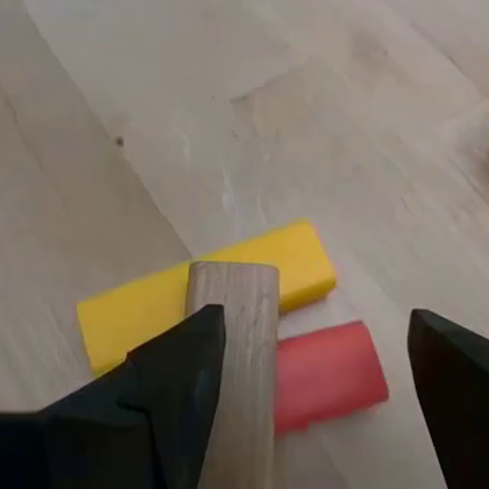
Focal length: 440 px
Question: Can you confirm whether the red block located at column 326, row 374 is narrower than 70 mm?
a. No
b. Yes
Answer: b

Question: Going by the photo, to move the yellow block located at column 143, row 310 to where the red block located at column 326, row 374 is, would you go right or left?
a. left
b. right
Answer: b

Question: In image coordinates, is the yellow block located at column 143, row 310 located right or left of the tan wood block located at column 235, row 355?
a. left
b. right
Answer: a

